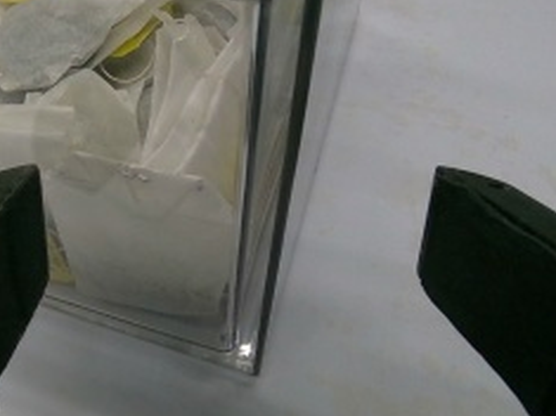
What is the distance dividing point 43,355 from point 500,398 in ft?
0.388

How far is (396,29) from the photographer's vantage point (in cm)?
24.9

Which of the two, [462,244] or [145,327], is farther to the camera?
[145,327]

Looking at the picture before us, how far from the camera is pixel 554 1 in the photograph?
27.4 cm

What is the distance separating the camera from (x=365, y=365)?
5.63 inches

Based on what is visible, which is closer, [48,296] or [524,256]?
[524,256]

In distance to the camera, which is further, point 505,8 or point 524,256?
point 505,8

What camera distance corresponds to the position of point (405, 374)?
0.143 m

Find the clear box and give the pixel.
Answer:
(287,133)

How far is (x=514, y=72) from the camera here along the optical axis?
0.762ft

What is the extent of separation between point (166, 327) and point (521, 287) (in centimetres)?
9.3

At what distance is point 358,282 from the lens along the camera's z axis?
159 millimetres

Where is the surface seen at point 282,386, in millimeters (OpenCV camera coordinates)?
(1, 46, 137)

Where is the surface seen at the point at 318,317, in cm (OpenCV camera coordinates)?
(1.0, 3.1, 15.0)

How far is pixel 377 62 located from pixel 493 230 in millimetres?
160

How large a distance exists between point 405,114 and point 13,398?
167 millimetres

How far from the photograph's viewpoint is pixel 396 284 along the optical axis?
0.160 metres

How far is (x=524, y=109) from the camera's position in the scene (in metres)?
0.216
